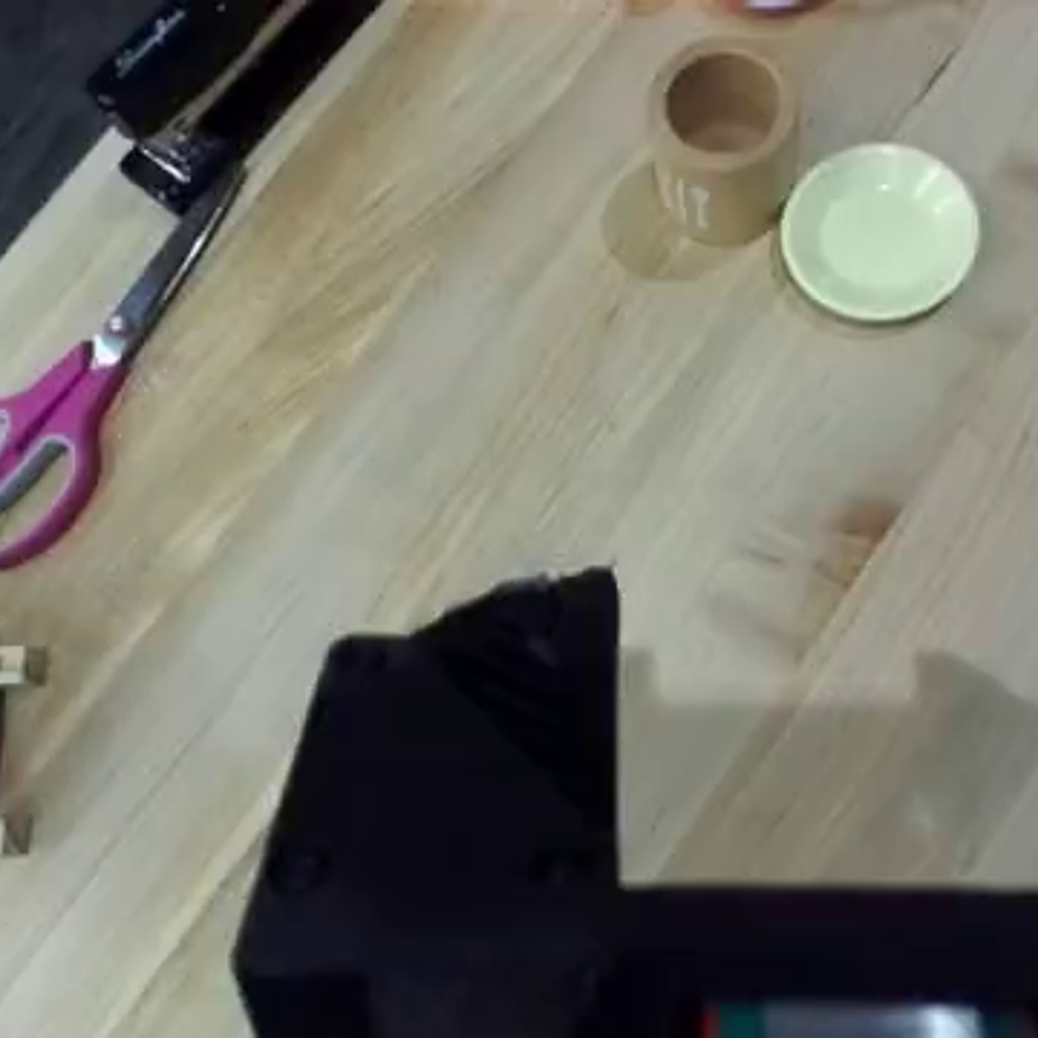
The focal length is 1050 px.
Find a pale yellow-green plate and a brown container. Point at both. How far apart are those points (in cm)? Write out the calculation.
Pale yellow-green plate: pixel (880, 234), depth ≈ 43.5 cm
Brown container: pixel (722, 116), depth ≈ 43.1 cm
Offset across the image ≈ 8.1 cm
Depth offset = 43.5 − 43.1 = 0.4 cm
Distance = √(offset across the image² + depth offset²) = √(8.1² + 0.4²) = 8.1 cm
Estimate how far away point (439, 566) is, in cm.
42.9
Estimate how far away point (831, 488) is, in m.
0.418
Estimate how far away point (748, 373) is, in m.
0.434
